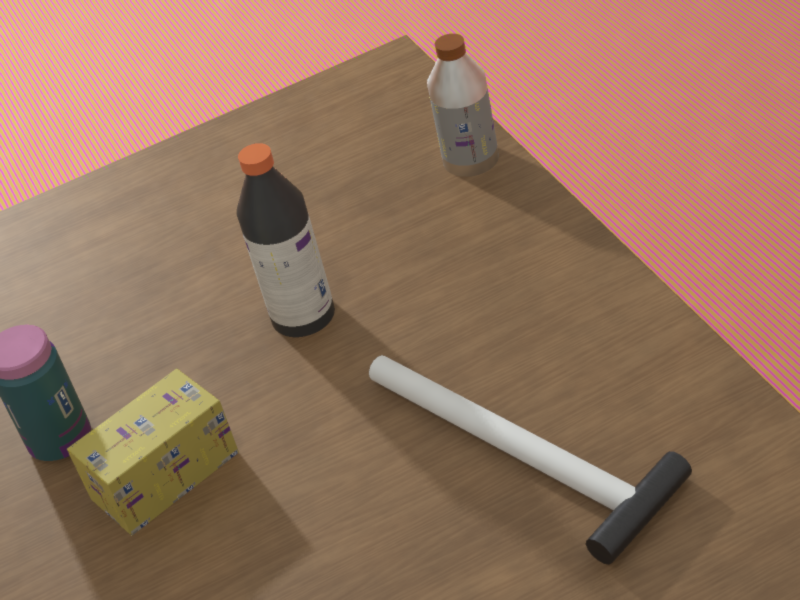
Looking at point x=130, y=525 and the bottle located at x=461, y=110, the camera sits closer to point x=130, y=525.
Looking at the hammer located at x=549, y=459 and point x=484, y=115, the camera sits closer to the hammer located at x=549, y=459.
Looking at point x=449, y=352 and point x=615, y=554, the camera sits closer to point x=615, y=554.
Looking at point x=767, y=10 and the box located at x=154, y=450, the camera sits closer to the box located at x=154, y=450.
Looking at point x=665, y=155 and point x=487, y=462, the camera sits closer to point x=487, y=462.
